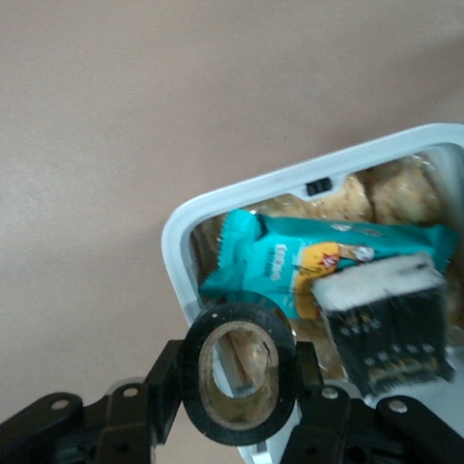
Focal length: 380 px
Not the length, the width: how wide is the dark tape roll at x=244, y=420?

Approx. 4.4cm

